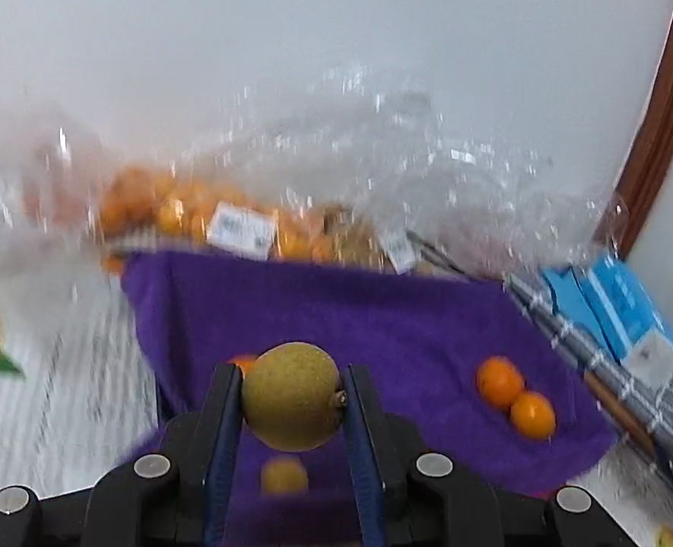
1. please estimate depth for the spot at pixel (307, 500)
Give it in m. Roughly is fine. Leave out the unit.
0.20
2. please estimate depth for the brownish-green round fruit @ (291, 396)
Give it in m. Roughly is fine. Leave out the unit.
0.11
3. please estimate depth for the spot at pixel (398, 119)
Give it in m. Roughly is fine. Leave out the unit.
0.50
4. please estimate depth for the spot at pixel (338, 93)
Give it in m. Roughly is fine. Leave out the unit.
0.47
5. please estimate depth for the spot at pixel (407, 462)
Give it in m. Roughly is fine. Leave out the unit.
0.08
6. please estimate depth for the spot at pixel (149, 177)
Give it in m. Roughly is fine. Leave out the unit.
0.41
